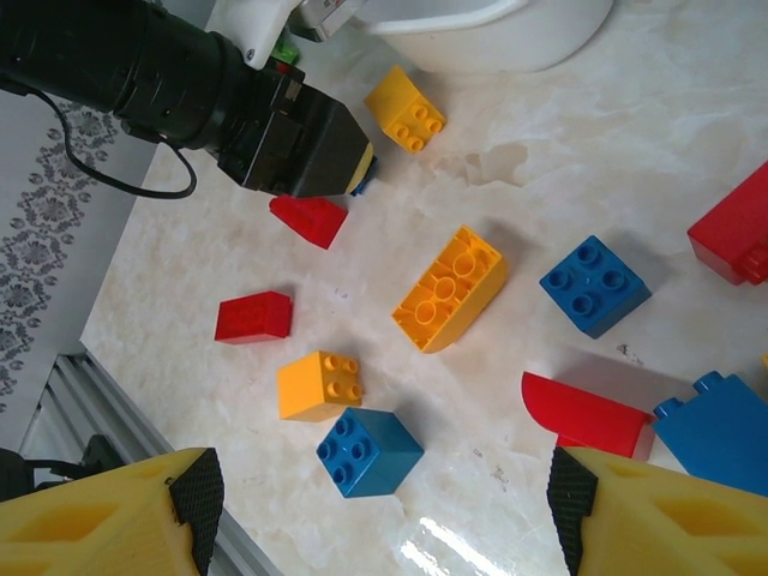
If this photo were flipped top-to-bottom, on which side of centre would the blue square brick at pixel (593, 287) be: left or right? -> Right.
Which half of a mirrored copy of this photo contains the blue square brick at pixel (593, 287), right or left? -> Left.
